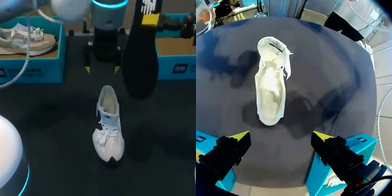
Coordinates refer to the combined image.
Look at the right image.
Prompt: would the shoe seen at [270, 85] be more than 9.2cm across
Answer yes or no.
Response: no

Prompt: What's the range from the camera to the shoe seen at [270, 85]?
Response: Its depth is about 21.5cm.

